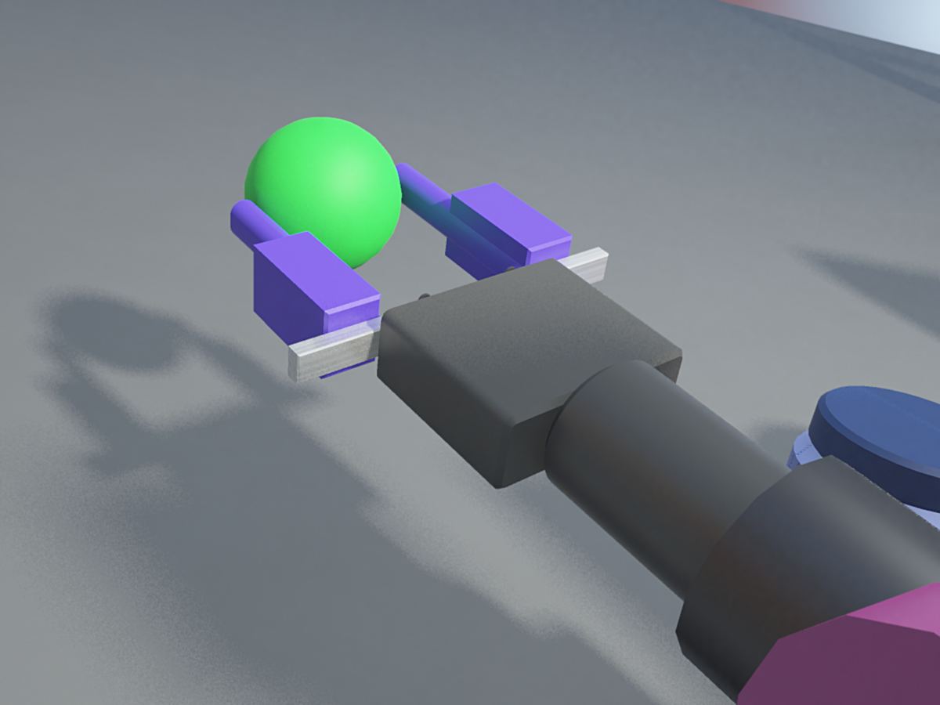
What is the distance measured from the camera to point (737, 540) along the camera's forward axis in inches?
10.26

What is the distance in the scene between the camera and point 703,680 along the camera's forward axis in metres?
0.404

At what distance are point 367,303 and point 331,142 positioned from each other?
0.079 meters

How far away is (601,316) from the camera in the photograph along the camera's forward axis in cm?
34.7

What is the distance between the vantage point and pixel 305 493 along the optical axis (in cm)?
46.5

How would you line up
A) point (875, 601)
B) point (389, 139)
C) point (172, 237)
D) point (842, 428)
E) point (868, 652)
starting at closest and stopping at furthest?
point (868, 652), point (875, 601), point (842, 428), point (172, 237), point (389, 139)

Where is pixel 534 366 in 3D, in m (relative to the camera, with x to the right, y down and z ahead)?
(0.018, 0.004, 0.322)

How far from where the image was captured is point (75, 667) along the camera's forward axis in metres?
0.346

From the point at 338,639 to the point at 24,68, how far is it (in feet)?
2.798

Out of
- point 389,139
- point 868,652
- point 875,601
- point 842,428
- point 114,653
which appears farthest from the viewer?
point 389,139

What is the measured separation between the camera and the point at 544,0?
3.000 m

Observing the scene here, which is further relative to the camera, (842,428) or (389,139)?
(389,139)

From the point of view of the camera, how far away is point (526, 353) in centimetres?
32.6

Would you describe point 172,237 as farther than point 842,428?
Yes

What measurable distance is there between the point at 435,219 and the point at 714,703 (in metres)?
0.195

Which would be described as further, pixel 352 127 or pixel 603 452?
pixel 352 127

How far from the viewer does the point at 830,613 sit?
24.5cm

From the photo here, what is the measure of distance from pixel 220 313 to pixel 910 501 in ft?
1.251

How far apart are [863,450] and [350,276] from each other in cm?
17.5

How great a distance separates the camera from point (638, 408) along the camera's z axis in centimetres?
29.9

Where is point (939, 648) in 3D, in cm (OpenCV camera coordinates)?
(8.6, 5.4, 20.8)

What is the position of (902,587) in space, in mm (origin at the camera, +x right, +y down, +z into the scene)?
(92, 50, 243)

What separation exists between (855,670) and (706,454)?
0.074 m
